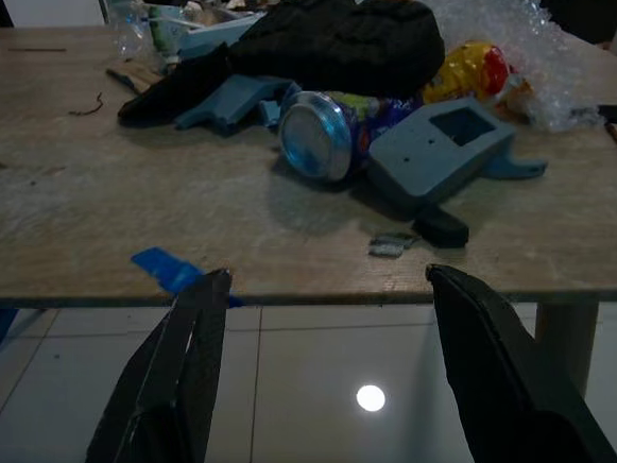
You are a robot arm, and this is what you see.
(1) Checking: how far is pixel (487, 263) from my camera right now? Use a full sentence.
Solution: From the look of it, pixel (487, 263) is 23.1 centimetres from the camera.
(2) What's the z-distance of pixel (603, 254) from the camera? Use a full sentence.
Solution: The photo places pixel (603, 254) at a depth of 23.2 centimetres.
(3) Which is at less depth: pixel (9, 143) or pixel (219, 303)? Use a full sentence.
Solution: Of the two, pixel (9, 143) and pixel (219, 303), the one nearest the camera is pixel (219, 303).
